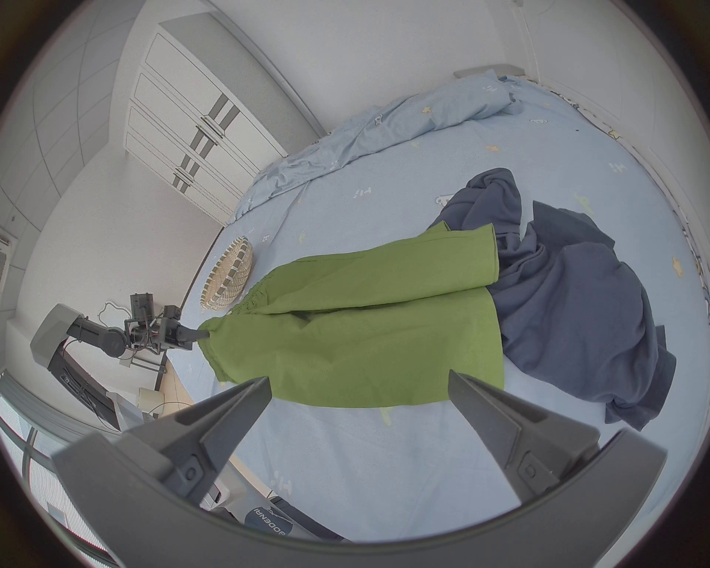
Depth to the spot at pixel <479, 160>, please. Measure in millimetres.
322 mm
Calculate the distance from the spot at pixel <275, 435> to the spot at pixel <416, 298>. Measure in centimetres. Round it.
32 cm
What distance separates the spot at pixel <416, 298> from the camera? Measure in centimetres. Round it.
21 cm
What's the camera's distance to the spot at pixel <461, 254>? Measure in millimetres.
191 mm
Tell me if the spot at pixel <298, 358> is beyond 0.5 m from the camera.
no
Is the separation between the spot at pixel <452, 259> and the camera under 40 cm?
yes
